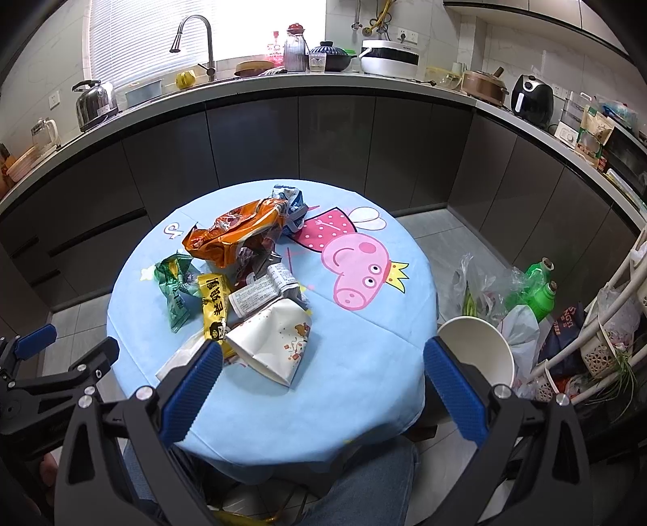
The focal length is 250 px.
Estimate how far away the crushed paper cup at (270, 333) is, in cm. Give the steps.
Physical span ≈ 7.2 cm
Edge pixels: (246, 319), (303, 352)
Span in the image = √((303 − 246)² + (352 − 319)²) = 66 px
Distance from the camera = focal length × physical span ÷ span in the image = 250 × 7.2 ÷ 66 = 27.3 cm
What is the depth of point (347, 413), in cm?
23.7
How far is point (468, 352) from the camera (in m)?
0.481
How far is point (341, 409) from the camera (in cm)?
24.0
